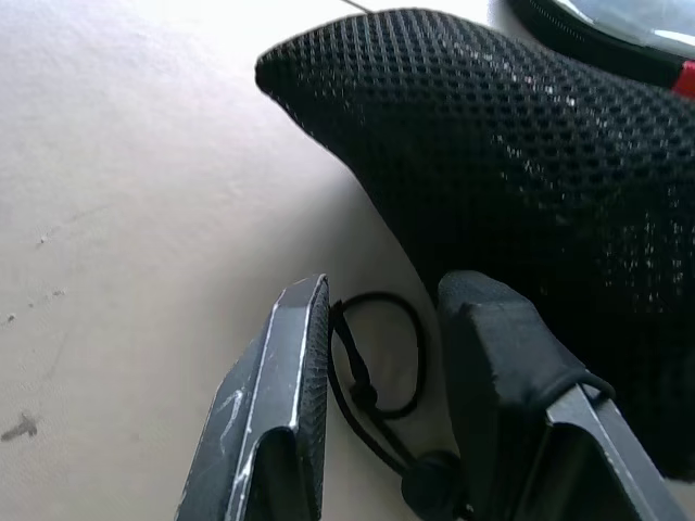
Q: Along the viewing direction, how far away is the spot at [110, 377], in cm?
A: 12 cm
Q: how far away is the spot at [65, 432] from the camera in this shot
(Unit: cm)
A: 12 cm
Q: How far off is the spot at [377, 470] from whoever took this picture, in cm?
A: 11 cm
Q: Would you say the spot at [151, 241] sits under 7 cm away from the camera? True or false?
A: false
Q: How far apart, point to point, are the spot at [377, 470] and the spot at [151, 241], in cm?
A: 10 cm
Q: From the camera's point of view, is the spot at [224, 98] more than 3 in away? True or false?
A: true
